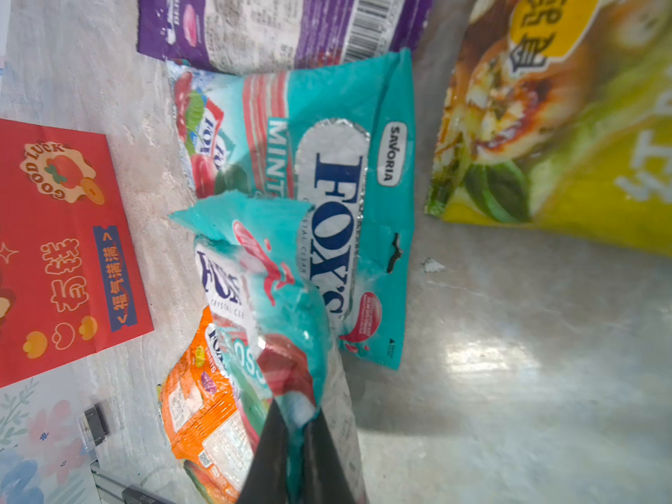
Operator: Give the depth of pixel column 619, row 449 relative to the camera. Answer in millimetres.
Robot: 121 mm
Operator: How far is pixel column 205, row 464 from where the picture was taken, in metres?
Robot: 0.218 m
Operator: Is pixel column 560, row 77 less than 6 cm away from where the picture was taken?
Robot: no
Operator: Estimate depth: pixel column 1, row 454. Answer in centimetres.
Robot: 44.3 cm
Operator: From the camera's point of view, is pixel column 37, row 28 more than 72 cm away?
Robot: no
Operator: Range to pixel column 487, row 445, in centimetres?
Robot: 14.3 cm
